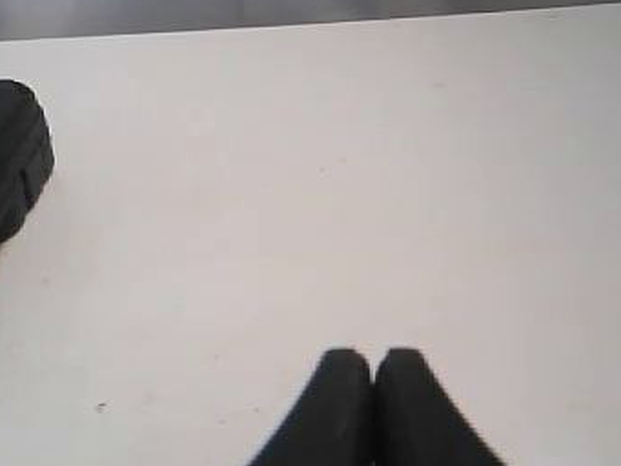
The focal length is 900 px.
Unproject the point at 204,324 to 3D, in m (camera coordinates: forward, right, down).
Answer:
(0.408, -0.047, 0.041)

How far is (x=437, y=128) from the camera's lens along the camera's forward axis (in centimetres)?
52.9

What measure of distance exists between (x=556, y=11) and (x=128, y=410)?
44.4cm

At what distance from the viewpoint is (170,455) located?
0.349 m

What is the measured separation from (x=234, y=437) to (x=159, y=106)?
0.289m

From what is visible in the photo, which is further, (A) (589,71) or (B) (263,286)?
(A) (589,71)

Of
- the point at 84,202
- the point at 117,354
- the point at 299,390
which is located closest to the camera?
the point at 299,390

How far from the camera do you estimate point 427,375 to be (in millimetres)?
106

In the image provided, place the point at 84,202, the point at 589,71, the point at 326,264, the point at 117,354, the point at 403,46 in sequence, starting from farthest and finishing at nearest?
1. the point at 403,46
2. the point at 589,71
3. the point at 84,202
4. the point at 326,264
5. the point at 117,354

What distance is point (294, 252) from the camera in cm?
44.5

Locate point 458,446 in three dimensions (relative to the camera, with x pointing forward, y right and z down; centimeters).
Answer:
(8.9, 1.5, 2.1)

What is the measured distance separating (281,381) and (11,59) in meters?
0.399

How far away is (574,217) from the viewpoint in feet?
1.461

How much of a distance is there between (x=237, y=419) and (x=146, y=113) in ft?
0.901

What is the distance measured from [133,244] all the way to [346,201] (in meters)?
0.112

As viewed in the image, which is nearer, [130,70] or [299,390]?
[299,390]

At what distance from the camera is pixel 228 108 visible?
1.884ft

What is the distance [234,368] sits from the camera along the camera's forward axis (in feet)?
1.259

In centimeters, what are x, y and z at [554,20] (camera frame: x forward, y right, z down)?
(63.8, 17.6, -15.3)

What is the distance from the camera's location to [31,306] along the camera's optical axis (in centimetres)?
43.1

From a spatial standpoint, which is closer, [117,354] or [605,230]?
[117,354]

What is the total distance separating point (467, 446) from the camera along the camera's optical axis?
3.51 inches

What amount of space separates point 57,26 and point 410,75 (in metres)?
0.389
